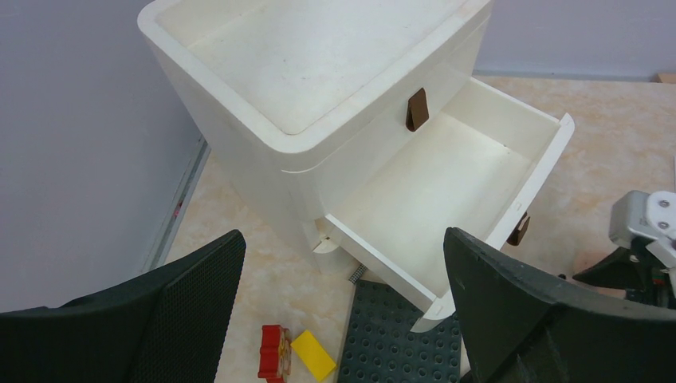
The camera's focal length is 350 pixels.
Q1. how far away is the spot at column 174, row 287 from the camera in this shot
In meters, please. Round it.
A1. The camera's distance to the spot at column 174, row 287 comes out to 0.09 metres.

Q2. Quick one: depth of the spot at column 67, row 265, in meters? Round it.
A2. The depth of the spot at column 67, row 265 is 0.39 metres.

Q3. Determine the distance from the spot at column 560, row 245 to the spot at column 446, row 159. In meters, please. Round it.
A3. A straight line from the spot at column 560, row 245 to the spot at column 446, row 159 would be 0.19 metres long.

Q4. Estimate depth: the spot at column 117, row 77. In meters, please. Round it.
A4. In camera coordinates, the spot at column 117, row 77 has a depth of 0.43 metres.

